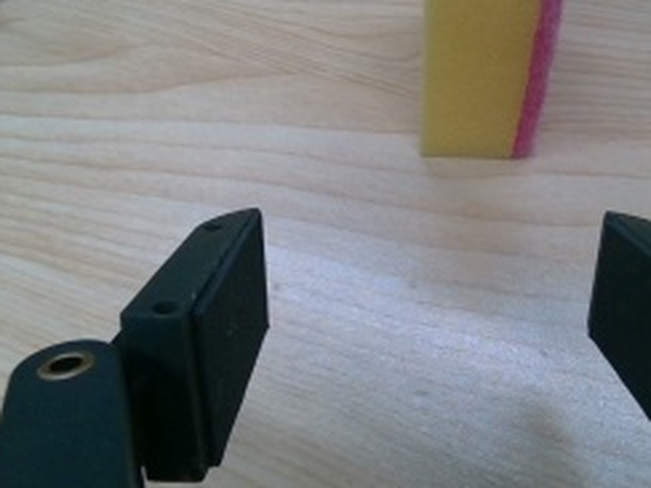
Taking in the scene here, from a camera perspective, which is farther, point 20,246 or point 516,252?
point 20,246

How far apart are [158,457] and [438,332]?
7.5 centimetres

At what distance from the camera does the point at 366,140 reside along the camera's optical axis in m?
0.168

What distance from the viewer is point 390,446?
0.399 feet

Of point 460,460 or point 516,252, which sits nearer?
point 460,460

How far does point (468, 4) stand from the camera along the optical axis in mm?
119

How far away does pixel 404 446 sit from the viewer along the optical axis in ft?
0.398

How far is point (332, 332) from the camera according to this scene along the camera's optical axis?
0.451 feet

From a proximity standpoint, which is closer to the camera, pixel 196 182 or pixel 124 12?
pixel 196 182

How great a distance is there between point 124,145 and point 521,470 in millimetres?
140

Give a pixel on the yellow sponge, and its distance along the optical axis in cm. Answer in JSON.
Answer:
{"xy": [478, 25], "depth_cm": 12.3}

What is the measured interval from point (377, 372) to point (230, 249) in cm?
5.7

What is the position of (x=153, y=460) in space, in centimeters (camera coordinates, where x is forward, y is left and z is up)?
(7.5, 2.1, -2.7)

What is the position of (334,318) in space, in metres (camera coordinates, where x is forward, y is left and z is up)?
(0.139, -0.003, -0.018)

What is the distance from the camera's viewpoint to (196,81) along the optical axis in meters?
0.191

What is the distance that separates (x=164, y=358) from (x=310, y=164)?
0.103m

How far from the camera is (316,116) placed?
0.175m

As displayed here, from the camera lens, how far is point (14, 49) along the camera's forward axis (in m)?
0.211
